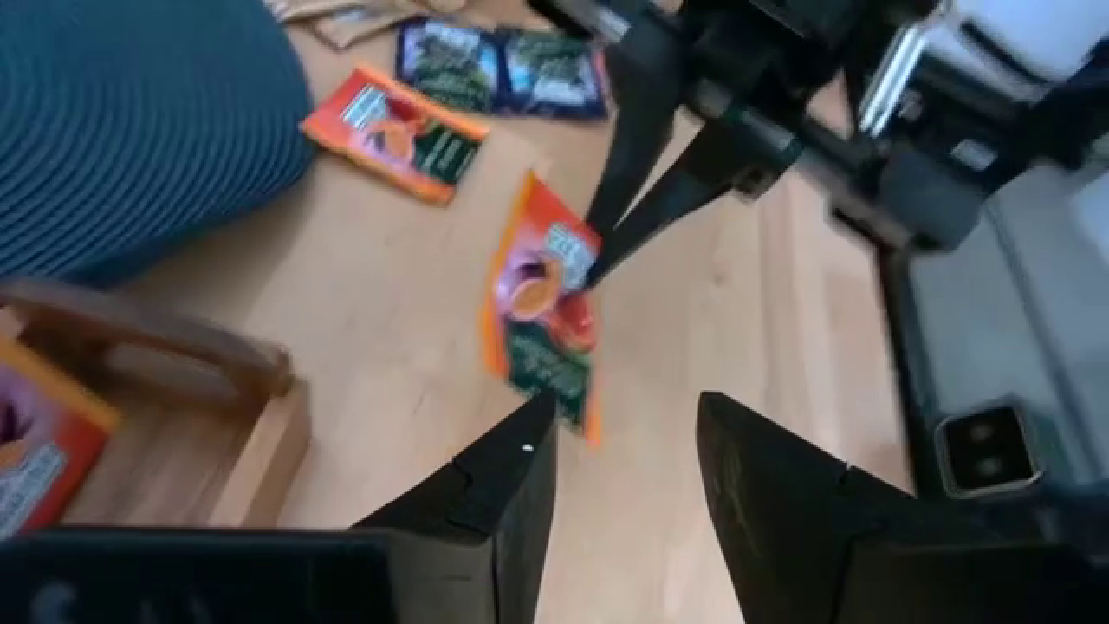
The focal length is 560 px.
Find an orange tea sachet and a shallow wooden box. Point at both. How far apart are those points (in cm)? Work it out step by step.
Orange tea sachet: pixel (406, 139), depth ≈ 28.4 cm
Shallow wooden box: pixel (201, 456), depth ≈ 18.0 cm
Offset in the image plane ≈ 14.1 cm
Depth offset = 28.4 − 18.0 = 10.4 cm
Distance = √(offset in the image plane² + depth offset²) = √(14.1² + 10.4²) = 17.5 cm
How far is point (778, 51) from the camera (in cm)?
17.6
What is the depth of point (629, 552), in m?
0.223
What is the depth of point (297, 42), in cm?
29.9
